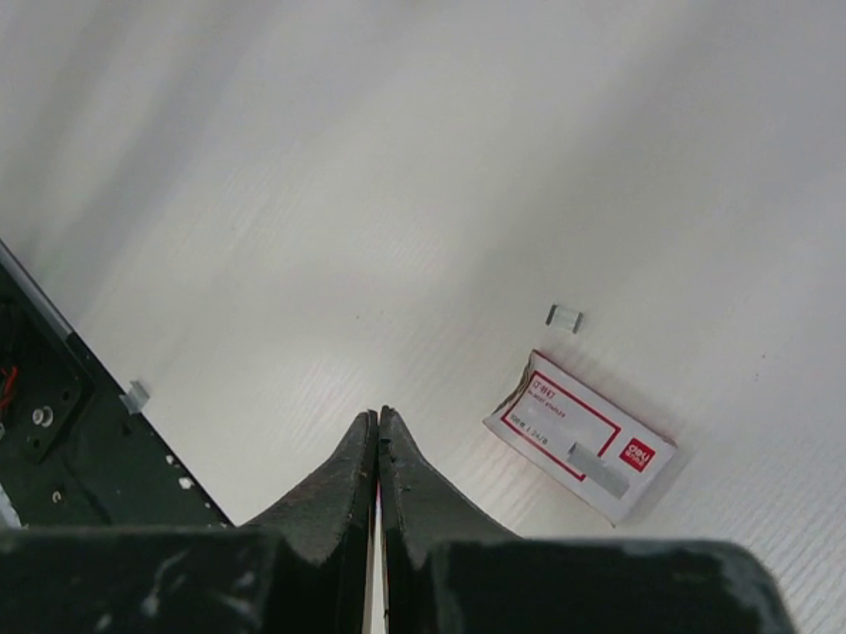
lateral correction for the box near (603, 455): Right: 8.7cm.
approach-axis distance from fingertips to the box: 2.9cm.
